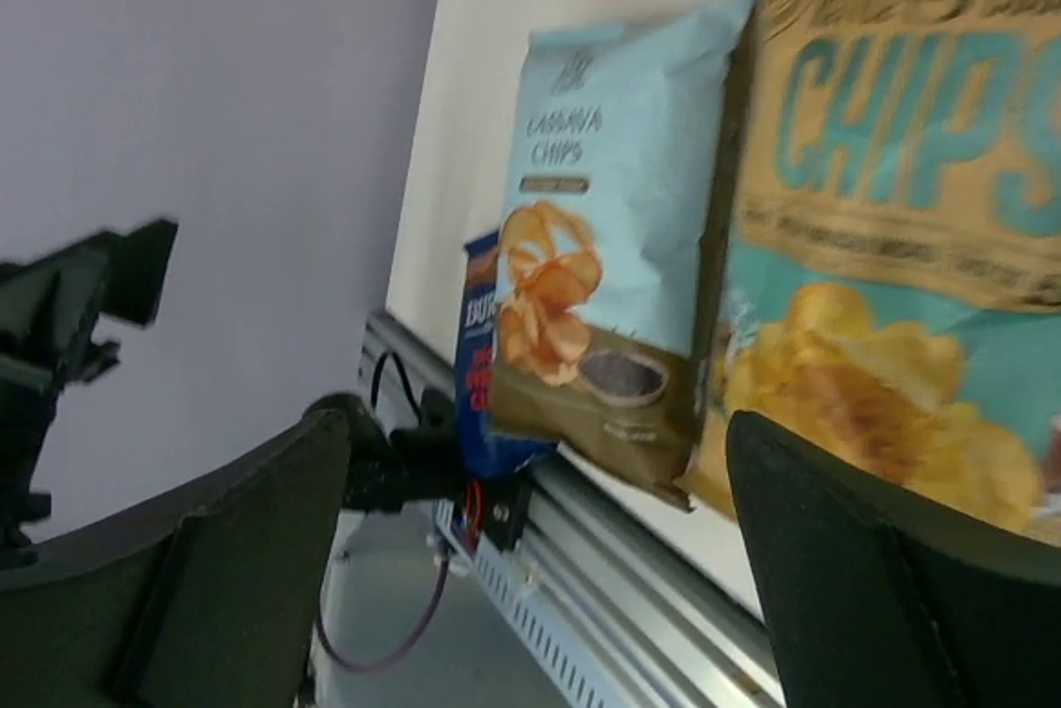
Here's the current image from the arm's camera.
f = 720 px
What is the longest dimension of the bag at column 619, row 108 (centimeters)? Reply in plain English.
Looks like 23.3 centimeters.

